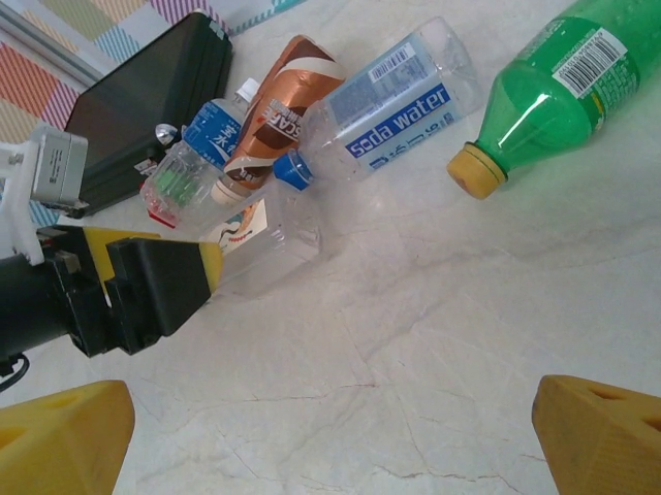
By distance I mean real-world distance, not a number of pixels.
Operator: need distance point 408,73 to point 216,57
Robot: 327 mm
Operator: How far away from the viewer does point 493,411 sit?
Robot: 211 mm
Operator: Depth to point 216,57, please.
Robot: 497 mm
